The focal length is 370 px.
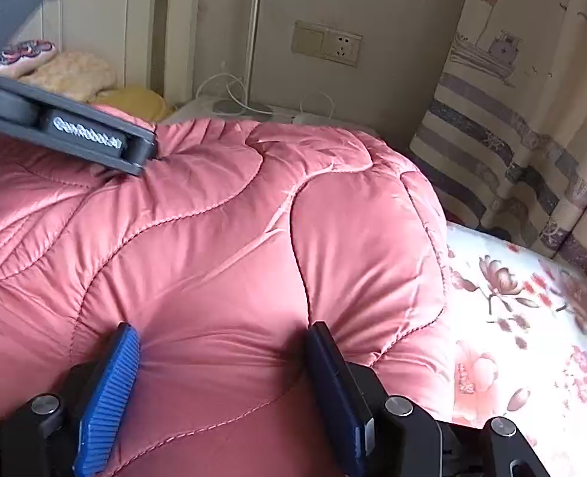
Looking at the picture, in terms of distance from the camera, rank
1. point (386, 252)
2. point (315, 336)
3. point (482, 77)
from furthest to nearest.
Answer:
point (482, 77)
point (386, 252)
point (315, 336)

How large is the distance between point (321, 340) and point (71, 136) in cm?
10.3

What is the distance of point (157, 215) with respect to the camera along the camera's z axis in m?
0.131

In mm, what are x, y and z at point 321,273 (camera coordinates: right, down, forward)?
(10, 12, 132)

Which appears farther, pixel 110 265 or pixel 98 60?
pixel 98 60

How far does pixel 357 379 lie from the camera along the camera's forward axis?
88 millimetres

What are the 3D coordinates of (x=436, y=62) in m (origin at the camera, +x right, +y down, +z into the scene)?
(0.407, -0.468, 0.874)

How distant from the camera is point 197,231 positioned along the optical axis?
0.430ft

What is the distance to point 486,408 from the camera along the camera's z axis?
191 mm

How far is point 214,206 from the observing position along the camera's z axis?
0.459 ft

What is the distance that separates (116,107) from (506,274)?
879 mm

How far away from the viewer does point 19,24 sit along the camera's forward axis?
0.078 metres

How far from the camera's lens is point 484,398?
0.645 ft

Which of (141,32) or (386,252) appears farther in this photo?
(141,32)

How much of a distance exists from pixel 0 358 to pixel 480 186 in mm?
739

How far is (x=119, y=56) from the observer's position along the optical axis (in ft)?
2.934

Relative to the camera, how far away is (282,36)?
88.3 centimetres

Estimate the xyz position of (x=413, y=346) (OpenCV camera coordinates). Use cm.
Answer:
(4.1, 3.6, 11.7)

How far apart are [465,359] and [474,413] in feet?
0.134

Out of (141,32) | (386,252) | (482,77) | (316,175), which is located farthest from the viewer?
(141,32)

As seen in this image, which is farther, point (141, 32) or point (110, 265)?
point (141, 32)

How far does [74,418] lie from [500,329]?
28.1 cm

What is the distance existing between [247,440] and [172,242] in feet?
0.237
